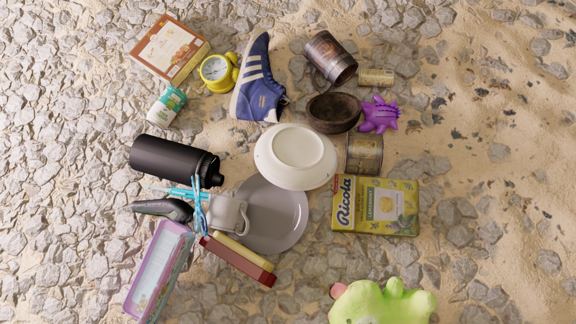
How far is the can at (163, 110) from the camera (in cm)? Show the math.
Edges: (179, 89), (154, 125)
Actual size across the view ≈ 10.4 cm
Size in the image = √((179 - 154)² + (125 - 89)²) = 44 px
Focal length ≈ 410 px
Distance = focal length × actual size / size in the image = 410 × 10.4 / 44 = 96.9 cm
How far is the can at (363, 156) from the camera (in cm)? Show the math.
Edges: (363, 132), (363, 175)
Actual size across the view ≈ 9.0 cm
Size in the image = 175 - 132 = 43 px
Distance = focal length × actual size / size in the image = 410 × 9.0 / 43 = 85.8 cm
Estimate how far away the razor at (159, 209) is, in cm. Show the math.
Edges: (131, 202), (193, 218)
Actual size across the view ≈ 13.9 cm
Size in the image = √((193 - 131)² + (218 - 202)²) = 64 px
Distance = focal length × actual size / size in the image = 410 × 13.9 / 64 = 89.0 cm
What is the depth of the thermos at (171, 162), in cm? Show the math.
Edges: (130, 150), (224, 177)
Actual size across the view ≈ 21.5 cm
Size in the image = √((224 - 130)² + (177 - 150)²) = 98 px
Distance = focal length × actual size / size in the image = 410 × 21.5 / 98 = 89.9 cm
